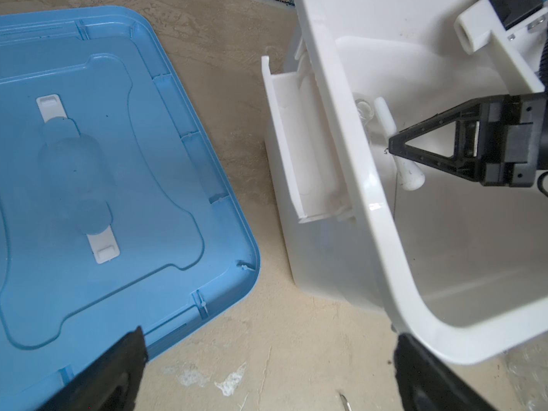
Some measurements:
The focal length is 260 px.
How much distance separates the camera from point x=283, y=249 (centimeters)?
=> 28.0
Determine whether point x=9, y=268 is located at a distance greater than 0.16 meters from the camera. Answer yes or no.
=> Yes
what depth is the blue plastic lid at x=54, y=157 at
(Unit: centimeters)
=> 23.3
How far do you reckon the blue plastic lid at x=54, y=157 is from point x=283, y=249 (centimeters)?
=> 23.3
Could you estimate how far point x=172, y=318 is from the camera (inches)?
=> 8.9
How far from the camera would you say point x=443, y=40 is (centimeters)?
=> 25.5
